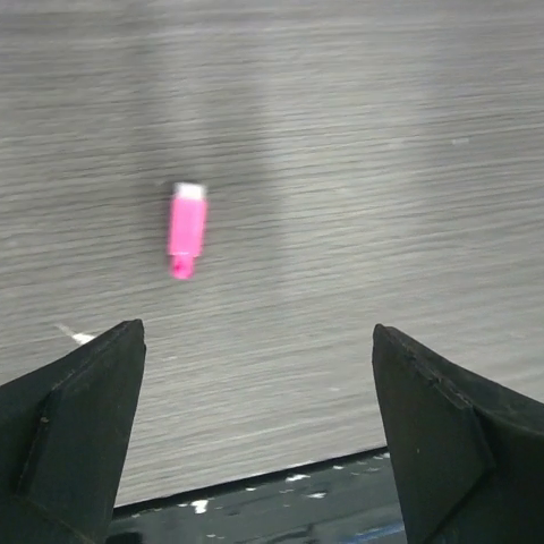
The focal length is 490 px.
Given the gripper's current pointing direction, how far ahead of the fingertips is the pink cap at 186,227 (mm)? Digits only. 62
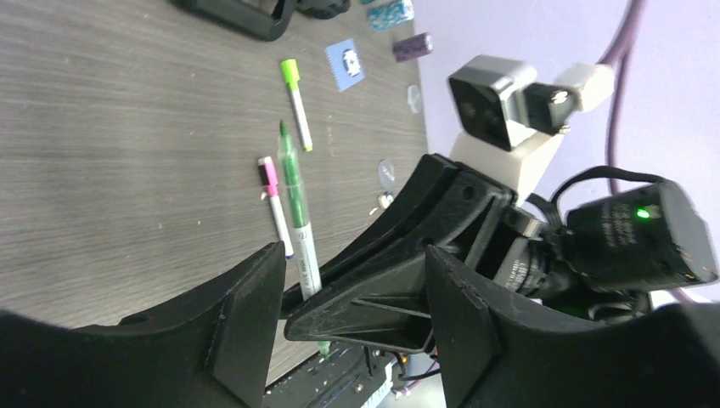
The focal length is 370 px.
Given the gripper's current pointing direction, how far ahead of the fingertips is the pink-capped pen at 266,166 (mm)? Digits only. 191
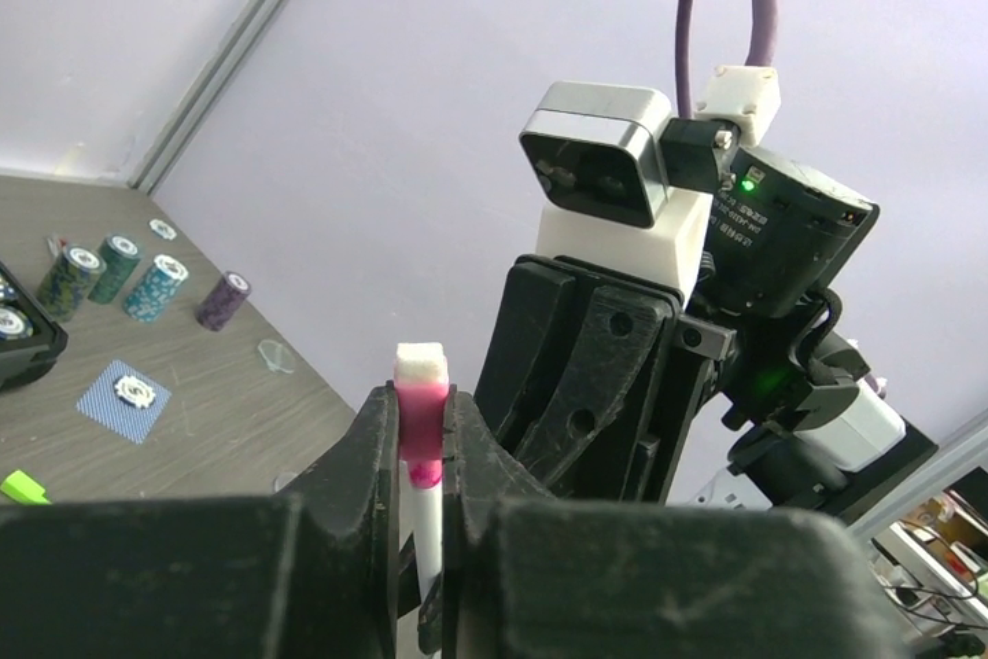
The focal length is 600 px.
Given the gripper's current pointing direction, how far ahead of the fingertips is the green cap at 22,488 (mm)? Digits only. 96
